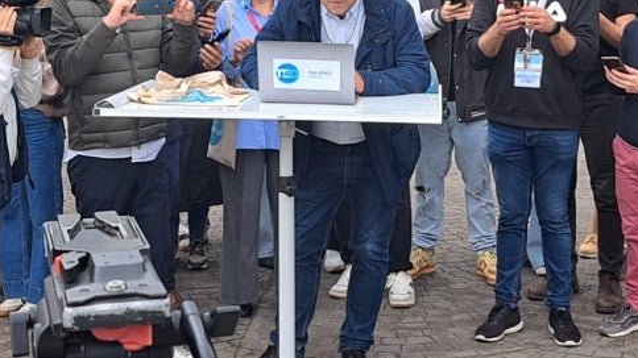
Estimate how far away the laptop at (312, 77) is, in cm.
387.1
